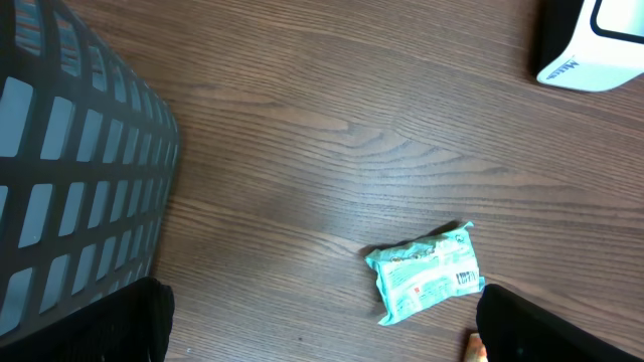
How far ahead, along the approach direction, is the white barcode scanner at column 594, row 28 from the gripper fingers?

25.9 centimetres more.

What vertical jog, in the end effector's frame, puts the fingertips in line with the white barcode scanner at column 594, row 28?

The gripper should go 6.8 centimetres up.

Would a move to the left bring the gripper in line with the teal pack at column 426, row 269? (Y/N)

N

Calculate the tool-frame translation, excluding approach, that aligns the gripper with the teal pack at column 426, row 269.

The gripper should go 10.6 centimetres right and 15.6 centimetres down.

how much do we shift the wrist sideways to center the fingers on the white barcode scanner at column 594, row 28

It's 24.9 centimetres right.

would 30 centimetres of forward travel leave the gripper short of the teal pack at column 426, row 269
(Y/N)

N

